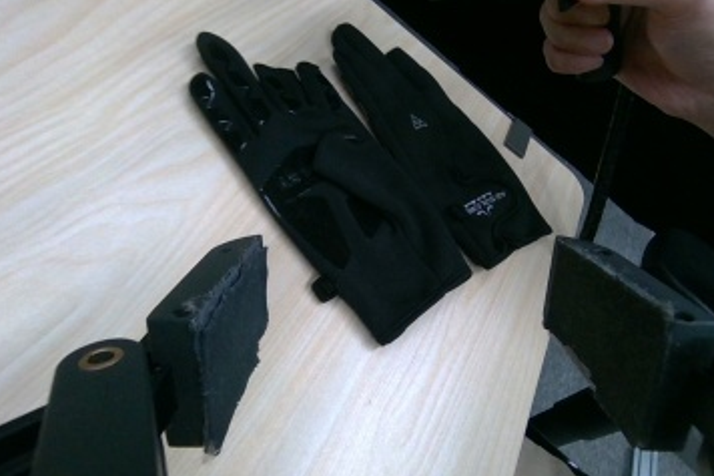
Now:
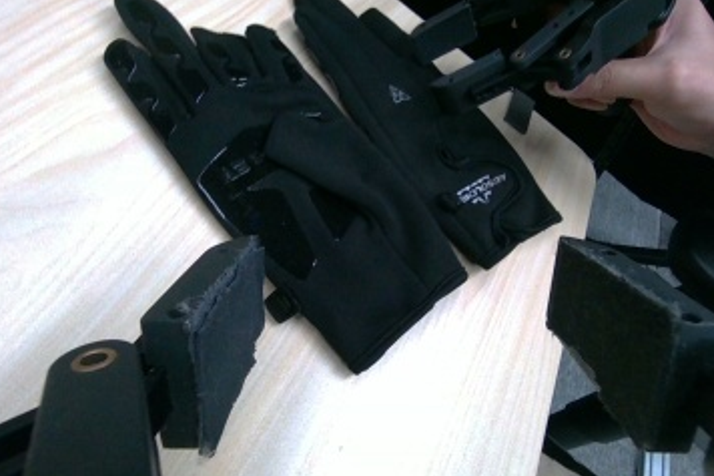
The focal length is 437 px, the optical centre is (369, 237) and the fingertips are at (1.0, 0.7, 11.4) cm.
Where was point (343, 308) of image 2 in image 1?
[373, 293]
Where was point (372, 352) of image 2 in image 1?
[395, 328]
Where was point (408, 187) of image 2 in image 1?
[424, 199]
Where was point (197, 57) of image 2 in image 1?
[260, 88]
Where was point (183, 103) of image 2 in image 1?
[250, 125]
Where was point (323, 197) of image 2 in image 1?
[357, 204]
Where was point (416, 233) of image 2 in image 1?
[430, 237]
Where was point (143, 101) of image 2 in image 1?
[218, 122]
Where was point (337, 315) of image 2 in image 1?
[368, 298]
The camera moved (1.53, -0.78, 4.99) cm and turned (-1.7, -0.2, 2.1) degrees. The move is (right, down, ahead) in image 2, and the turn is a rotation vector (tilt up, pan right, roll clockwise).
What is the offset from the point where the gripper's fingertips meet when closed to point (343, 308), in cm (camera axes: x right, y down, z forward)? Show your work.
Same point in image 1: (373, 293)
Lens distortion: small
Without the rotation = (373, 293) rotated by (1.7, 0.2, -2.1) degrees = (376, 280)
Disparity in x = 376 − 343 = 33 px
Pixels from centre = 376 − 369 = 7 px
Depth = (focal length × move right − pixels from centre × move ahead) / disparity = (437 × 1.53 − 7 × 4.99) / 33 = (668.61 − 34.93) / 33 = 633.68 / 33 = 19.2 cm
Right of the camera = (x − centre x) × depth / focal length = (343 − 369) × 19.2 / 437 = -1.1 cm
Down from the camera = (y − centre y) × depth / focal length = (308 − 237) × 19.2 / 437 = 3.1 cm
From the fingertips = (right, down, depth) − fingertips = (-1.1, 3.1, 19.2) − (1.0, 0.7, 11.4) = (-2.1, 2.4, 7.8) cm
Between the fingers? no
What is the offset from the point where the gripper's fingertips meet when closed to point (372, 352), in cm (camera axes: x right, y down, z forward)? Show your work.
Same point in image 1: (395, 328)
Lens distortion: small
Without the rotation = (395, 328) rotated by (1.7, 0.2, -2.1) degrees = (399, 314)
Disparity in y = 314 − 352 = -38 px
Pixels from centre = 314 − 237 = 77 px
Depth = (focal length × move down − pixels from centre × move ahead) / disparity = (437 × (-0.78) − 77 × 4.99) / (-38) = (-340.86 − 384.23) / (-38) = -725.09 / (-38) = 19.1 cm
Right of the camera = (x − centre x) × depth / focal length = (372 − 369) × 19.1 / 437 = 0.1 cm
Down from the camera = (y − centre y) × depth / focal length = (352 − 237) × 19.1 / 437 = 5.0 cm
From the fingertips = (right, down, depth) − fingertips = (0.1, 5.0, 19.1) − (1.0, 0.7, 11.4) = (-0.9, 4.3, 7.7) cm
Between the fingers? no
